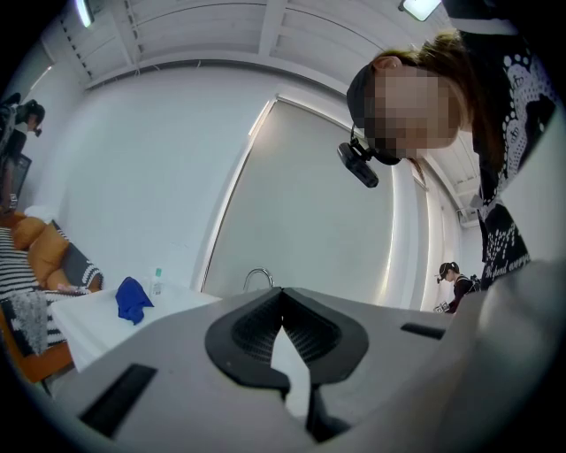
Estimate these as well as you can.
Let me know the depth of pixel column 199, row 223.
60.6 centimetres.

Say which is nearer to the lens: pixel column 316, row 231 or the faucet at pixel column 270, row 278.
The faucet at pixel column 270, row 278.

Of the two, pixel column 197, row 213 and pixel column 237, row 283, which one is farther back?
Pixel column 237, row 283.

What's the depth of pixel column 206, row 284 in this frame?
71.2 centimetres.

